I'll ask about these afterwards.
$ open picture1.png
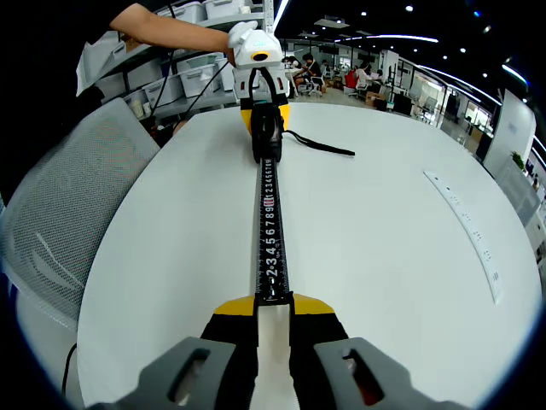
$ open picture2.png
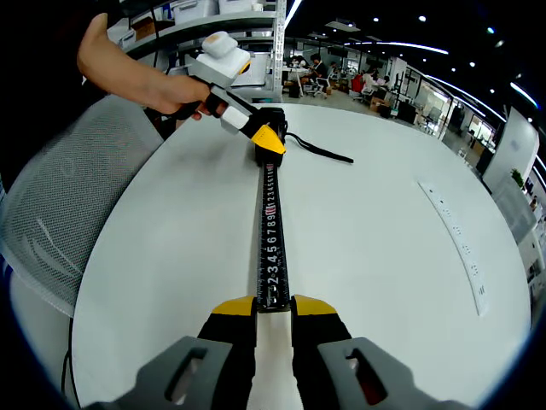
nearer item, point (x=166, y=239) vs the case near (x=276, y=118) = point (x=166, y=239)
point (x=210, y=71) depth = 18.2cm
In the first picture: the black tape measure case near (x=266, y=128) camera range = 23.6cm
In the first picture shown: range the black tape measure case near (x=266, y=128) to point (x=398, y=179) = 22.9cm
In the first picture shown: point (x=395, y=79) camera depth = 311.6cm
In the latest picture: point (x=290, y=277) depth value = 16.5cm
